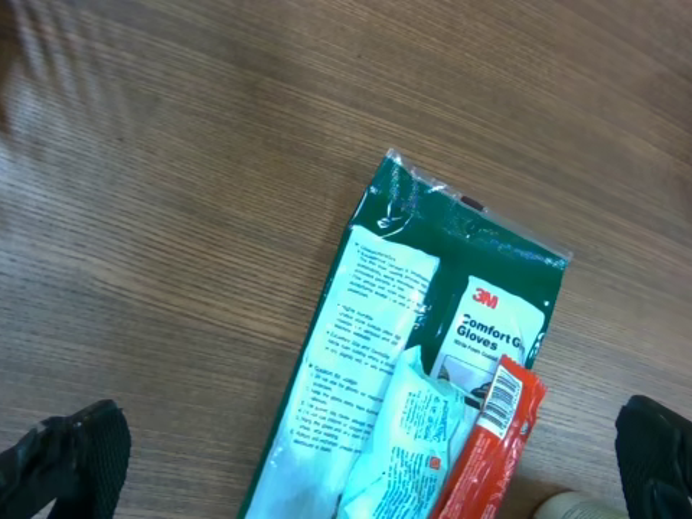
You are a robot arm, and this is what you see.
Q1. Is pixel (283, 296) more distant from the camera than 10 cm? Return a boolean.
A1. true

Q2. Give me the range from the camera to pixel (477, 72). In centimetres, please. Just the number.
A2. 30.2

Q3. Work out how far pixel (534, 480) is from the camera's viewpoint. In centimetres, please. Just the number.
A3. 27.5

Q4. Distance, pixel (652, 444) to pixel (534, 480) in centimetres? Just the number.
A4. 23.0

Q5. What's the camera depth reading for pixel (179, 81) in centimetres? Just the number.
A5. 24.9

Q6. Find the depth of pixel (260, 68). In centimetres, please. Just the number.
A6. 26.2

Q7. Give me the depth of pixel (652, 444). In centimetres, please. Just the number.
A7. 7.8

